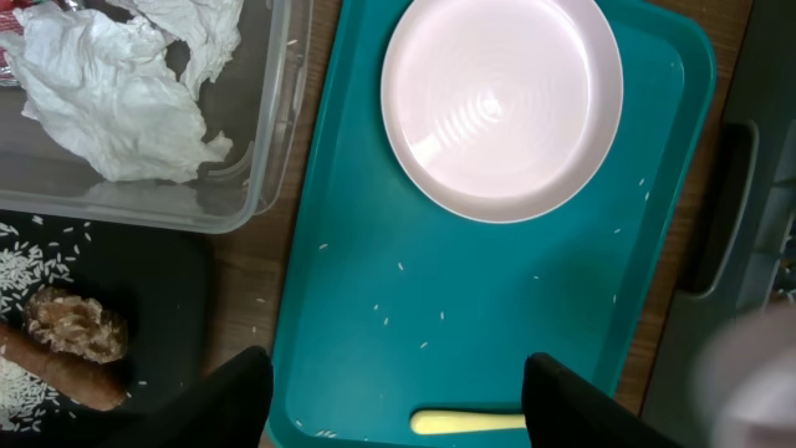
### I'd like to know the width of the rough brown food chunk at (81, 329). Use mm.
about 37 mm

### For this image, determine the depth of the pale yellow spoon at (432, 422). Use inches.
about 13.5 in

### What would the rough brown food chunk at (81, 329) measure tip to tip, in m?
about 0.067 m

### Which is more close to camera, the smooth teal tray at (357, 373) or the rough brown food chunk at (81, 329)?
the rough brown food chunk

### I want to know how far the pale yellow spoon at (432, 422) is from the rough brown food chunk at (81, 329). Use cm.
about 27.2 cm

